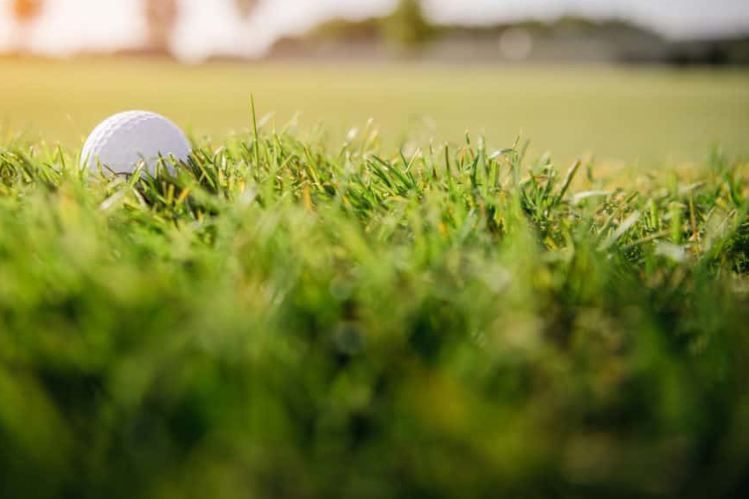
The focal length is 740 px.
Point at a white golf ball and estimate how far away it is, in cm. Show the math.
Location: (133, 143)
Edges: (81, 150), (185, 136)
Apparent size = √((185 - 81)² + (150 - 136)²) = 105 px
Actual size ≈ 4.2 cm
Depth = focal length × actual size / apparent size = 740 × 4.2 / 105 = 29.6 cm
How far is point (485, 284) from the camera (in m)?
0.271
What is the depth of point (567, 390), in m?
0.266
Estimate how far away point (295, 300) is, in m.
0.272
